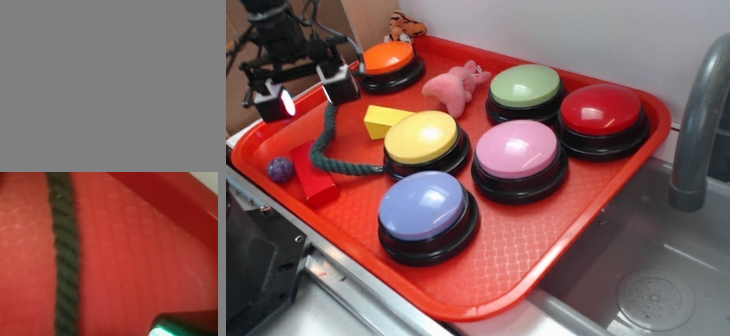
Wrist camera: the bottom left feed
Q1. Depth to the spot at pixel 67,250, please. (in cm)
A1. 9.3 cm

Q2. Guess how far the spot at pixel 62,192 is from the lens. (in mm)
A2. 96 mm

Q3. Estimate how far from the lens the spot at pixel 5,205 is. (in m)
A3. 0.090 m

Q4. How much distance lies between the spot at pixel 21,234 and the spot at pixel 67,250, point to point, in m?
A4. 0.024 m

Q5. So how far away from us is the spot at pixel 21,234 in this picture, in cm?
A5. 9.0 cm

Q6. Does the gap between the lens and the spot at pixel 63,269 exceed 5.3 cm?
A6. yes

